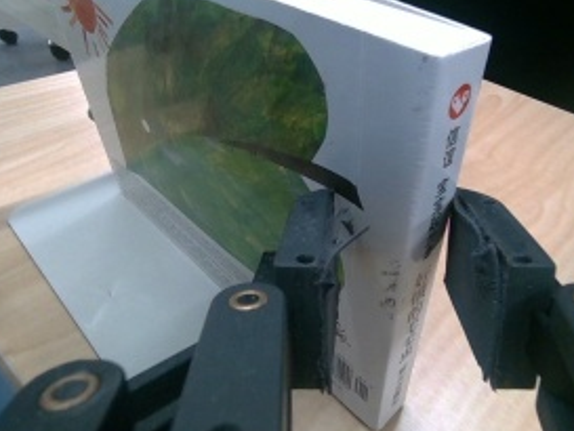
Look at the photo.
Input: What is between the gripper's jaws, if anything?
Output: The spine edge of an upright white book is between the jaws.
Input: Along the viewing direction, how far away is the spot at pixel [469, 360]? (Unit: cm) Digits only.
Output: 17.0
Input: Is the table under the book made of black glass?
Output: No, it's light wood-look.
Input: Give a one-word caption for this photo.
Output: Book
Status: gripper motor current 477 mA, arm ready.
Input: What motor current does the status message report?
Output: The status message reports a gripper motor current of 477 mA.
